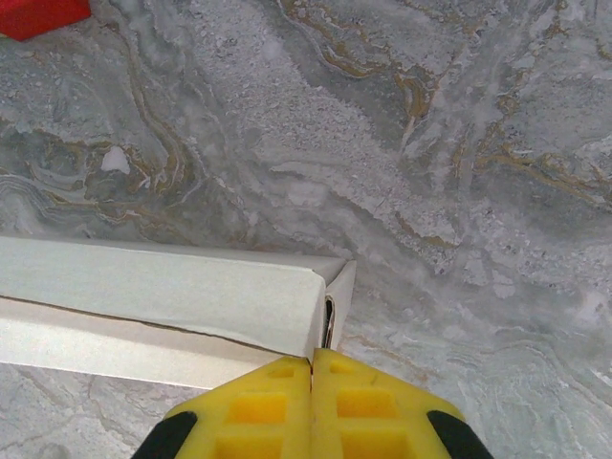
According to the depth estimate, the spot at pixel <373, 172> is twenty-two centimetres from the camera.
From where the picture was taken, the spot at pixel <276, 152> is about twenty-three centimetres away.
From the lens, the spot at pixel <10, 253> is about twelve centimetres away.
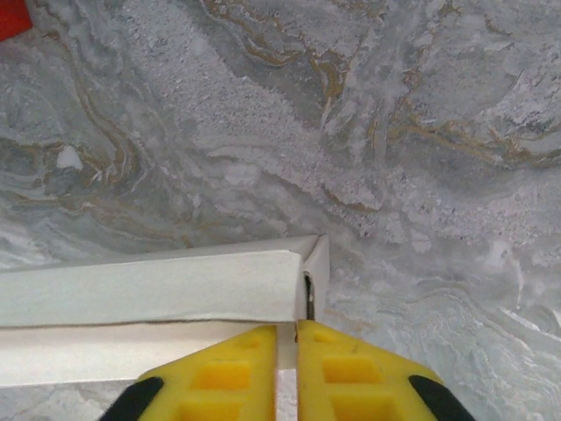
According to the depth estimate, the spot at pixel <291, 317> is nine centimetres from the camera.
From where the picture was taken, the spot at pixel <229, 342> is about eight centimetres away.
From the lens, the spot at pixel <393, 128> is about twenty-two centimetres away.
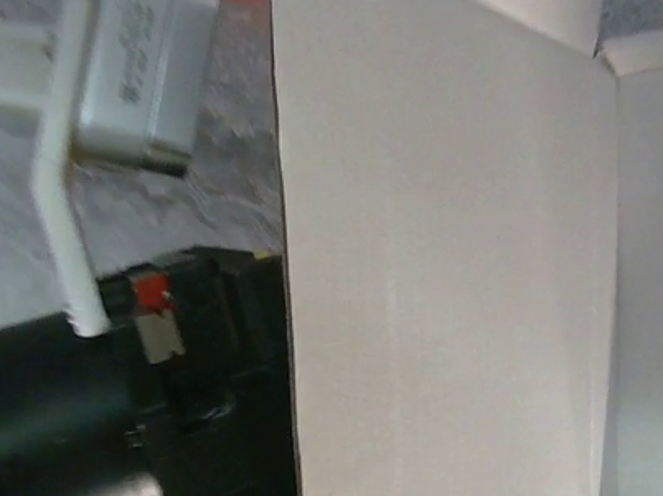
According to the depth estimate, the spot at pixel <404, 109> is twelve centimetres from the camera.
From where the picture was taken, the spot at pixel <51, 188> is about thirteen centimetres away.
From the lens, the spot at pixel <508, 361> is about sixteen centimetres away.
